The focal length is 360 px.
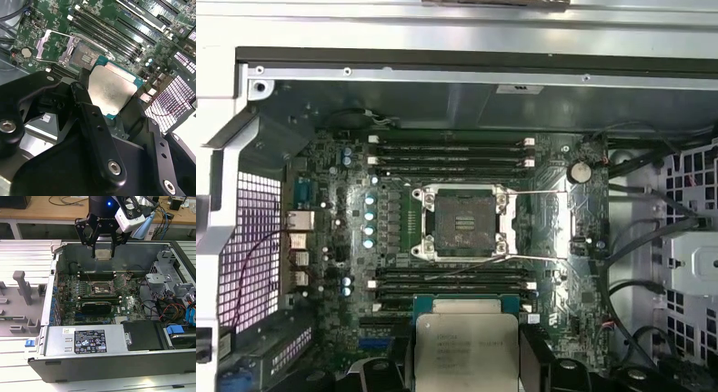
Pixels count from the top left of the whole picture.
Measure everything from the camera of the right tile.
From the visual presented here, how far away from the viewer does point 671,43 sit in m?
0.40

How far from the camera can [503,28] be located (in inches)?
15.25

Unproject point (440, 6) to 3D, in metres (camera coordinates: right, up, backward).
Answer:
(-0.017, 0.202, -0.384)

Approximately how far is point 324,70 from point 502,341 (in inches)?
6.75

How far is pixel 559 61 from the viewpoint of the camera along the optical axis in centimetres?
21.1

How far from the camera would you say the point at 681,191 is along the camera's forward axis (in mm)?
349

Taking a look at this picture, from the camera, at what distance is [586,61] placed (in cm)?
21.2

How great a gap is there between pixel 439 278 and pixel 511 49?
25.1cm

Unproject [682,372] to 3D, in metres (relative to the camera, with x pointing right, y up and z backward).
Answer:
(0.182, -0.142, -0.291)

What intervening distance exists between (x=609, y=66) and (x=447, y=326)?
172mm

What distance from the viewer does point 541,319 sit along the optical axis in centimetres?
35.2

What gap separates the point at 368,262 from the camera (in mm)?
346

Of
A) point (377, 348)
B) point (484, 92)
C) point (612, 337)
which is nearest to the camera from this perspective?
point (484, 92)

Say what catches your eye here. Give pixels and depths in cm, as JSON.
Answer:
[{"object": "socket", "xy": [458, 224], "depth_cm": 35.0}, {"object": "cpu", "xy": [464, 355], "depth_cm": 14.4}]

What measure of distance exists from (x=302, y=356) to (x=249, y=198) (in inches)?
5.81

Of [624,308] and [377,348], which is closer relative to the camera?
[377,348]

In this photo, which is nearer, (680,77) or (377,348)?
(680,77)

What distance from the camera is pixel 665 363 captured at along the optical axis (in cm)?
30.3
